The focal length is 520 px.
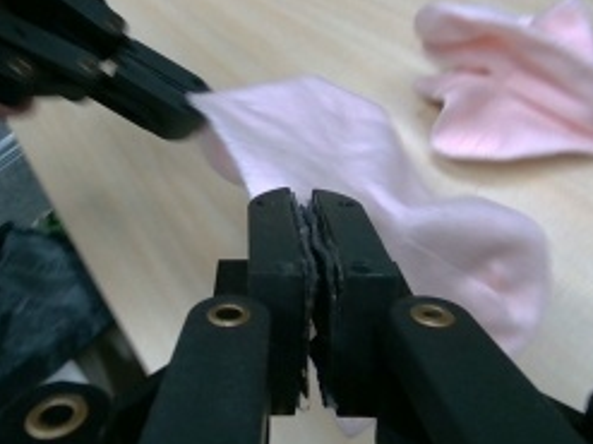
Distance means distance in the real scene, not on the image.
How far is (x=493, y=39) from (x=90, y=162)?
0.743 ft

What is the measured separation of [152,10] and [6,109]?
0.745 ft

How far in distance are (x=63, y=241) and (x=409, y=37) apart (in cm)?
24.2

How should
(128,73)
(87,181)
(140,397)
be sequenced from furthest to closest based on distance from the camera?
(87,181) → (128,73) → (140,397)

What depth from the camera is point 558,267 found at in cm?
21.4

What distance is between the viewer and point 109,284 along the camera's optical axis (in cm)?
25.7

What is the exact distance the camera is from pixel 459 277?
0.549ft

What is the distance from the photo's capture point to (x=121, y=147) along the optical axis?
0.304 metres

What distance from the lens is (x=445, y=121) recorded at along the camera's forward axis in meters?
0.245

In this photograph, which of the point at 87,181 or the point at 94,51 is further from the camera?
the point at 87,181

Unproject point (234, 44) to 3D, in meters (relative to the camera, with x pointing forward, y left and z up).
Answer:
(0.325, 0.040, 0.113)

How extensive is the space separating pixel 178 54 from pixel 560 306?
10.27 inches

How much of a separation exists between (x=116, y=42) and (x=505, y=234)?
149 mm

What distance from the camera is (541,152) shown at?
230mm

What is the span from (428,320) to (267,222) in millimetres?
35

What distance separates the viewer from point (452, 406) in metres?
0.057

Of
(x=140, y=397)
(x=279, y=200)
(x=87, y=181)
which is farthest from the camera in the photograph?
(x=87, y=181)

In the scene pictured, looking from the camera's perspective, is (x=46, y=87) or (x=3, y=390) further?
(x=3, y=390)

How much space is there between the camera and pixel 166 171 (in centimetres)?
28.6

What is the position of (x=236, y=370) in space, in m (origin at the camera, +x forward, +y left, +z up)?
(0.061, 0.007, -0.017)

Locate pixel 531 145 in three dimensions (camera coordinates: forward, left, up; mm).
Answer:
(233, -101, 34)

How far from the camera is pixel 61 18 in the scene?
180 millimetres

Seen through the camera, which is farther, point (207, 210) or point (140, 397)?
point (207, 210)
